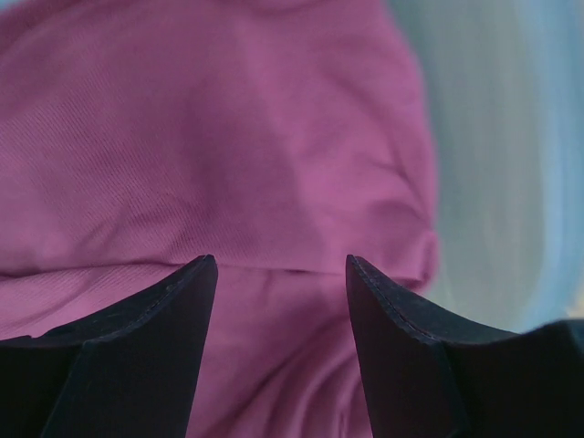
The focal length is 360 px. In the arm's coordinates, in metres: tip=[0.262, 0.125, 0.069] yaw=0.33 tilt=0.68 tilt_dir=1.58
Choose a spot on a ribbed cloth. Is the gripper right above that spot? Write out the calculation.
Ribbed cloth: at (250, 132)
Spot straight below the gripper: (263, 234)
Gap right in the picture ≈ -0.005 m
Gap up in the picture ≈ 0.053 m
Picture right, in the arm's axes = (cos(yaw), sin(yaw)) = (cos(0.33), sin(0.33)) = (0.946, 0.324)
Picture up, in the arm's axes = (-sin(yaw), cos(yaw)) = (-0.324, 0.946)
Move = gap right × picture right + gap up × picture up = -0.005 × (0.946, 0.324) + 0.053 × (-0.324, 0.946) = (-0.022, 0.049) m
New position = tip + move = (0.262, 0.125) + (-0.022, 0.049) = (0.240, 0.174) m
Length of the move = √((-0.022)² + 0.049²) = 0.054 m
Lined up (within 0.02 m)? 0.054 ≥ 0.02, so no
